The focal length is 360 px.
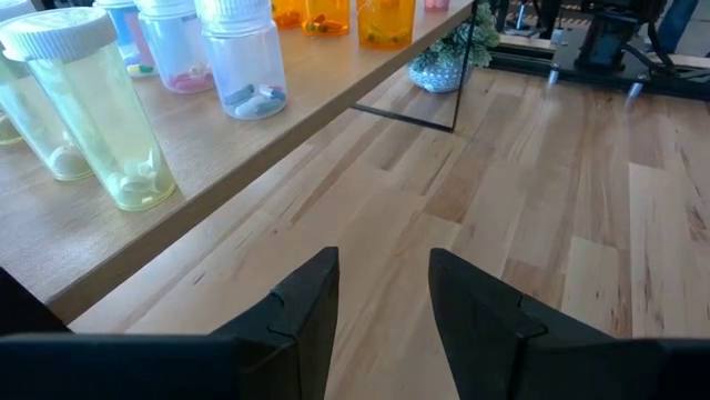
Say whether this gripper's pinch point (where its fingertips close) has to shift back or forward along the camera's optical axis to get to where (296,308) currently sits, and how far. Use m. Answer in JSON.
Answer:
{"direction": "back", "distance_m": 0.042}

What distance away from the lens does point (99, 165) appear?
12.0cm

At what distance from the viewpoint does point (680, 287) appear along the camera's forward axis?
0.876 ft

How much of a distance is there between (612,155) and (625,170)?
0.095 ft

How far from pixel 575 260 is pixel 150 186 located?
30.3 centimetres

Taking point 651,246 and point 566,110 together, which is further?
point 566,110

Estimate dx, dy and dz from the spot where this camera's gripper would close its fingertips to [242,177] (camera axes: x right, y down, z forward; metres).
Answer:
(-0.060, -0.030, 0.046)

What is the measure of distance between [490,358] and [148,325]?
0.873 ft

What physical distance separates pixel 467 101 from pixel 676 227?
11.09 inches

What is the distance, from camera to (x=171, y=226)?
0.13 meters

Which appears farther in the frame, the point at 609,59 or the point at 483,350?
the point at 609,59

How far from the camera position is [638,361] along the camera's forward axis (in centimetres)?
3.8

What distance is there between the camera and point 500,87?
53.8cm

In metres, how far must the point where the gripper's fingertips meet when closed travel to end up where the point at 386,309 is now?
0.16

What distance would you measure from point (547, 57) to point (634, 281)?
0.44 metres

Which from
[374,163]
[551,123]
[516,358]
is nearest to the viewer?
[516,358]

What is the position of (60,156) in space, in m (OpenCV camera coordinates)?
(-0.120, -0.019, 0.144)

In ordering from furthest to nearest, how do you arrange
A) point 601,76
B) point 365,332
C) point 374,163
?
point 601,76
point 374,163
point 365,332

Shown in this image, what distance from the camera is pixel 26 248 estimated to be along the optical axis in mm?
119

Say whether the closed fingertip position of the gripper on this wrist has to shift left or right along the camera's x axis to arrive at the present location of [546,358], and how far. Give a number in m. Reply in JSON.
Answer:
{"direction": "right", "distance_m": 0.018}

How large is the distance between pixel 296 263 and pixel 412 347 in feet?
0.37

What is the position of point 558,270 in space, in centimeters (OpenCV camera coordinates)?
(15.9, 5.3, 28.3)

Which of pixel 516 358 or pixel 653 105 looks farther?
pixel 653 105

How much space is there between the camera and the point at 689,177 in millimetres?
363

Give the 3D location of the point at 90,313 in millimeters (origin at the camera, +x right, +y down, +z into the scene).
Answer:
(-201, 83, 268)

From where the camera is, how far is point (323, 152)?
16.50 inches

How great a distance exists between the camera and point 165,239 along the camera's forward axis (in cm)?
13.1
